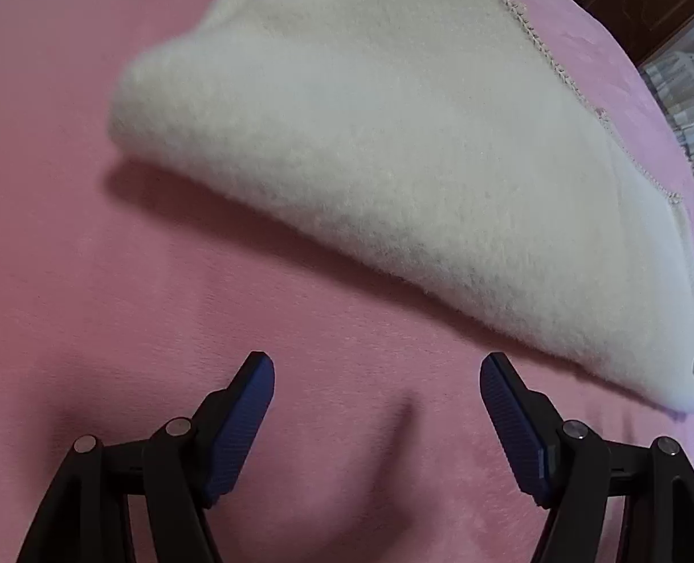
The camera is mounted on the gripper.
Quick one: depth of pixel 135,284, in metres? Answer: 0.129
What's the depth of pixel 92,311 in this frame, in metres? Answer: 0.119
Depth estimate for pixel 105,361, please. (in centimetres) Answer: 11.5
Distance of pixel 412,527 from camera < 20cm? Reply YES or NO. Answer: YES
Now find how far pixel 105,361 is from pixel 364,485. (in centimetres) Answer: 11.8
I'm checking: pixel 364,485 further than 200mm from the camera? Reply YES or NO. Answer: NO
